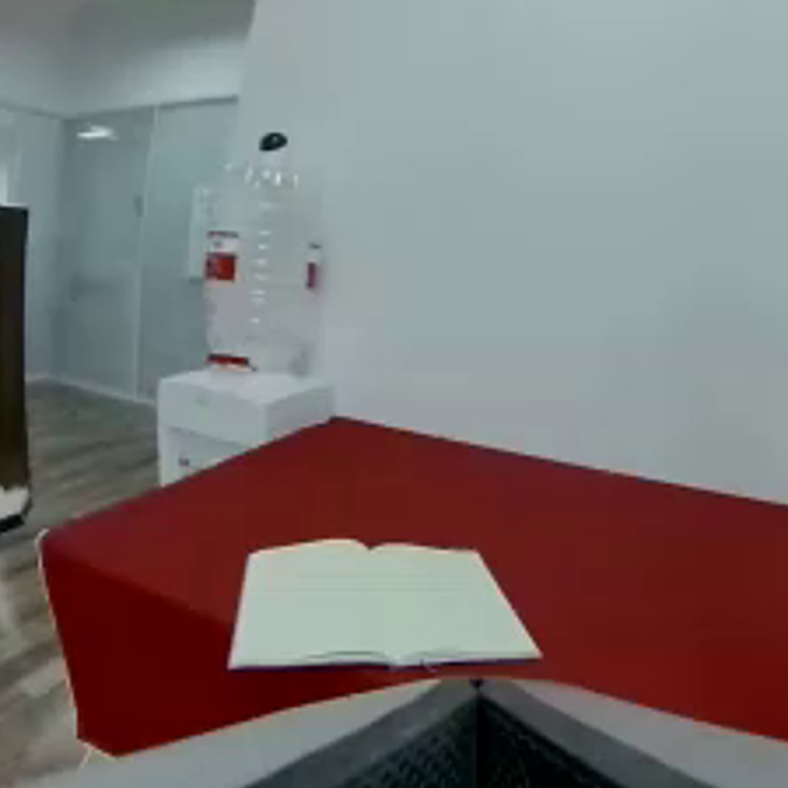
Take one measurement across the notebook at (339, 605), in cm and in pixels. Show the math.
Real size ≈ 29.3 cm
Edge pixels: (238, 607), (508, 602)
Size in the image = sqrt((508 - 238)^2 + (607 - 602)^2) = 270 px
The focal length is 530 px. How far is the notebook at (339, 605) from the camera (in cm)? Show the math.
Distance = focal length * real size / size in the image = 530 * 29.3 / 270 = 57.5 cm
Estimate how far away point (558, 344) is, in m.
1.133
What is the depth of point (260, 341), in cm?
111.4
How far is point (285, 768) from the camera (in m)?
0.066
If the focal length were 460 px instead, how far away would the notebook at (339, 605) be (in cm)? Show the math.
Distance = focal length * real size / size in the image = 460 * 29.3 / 270 = 49.9 cm
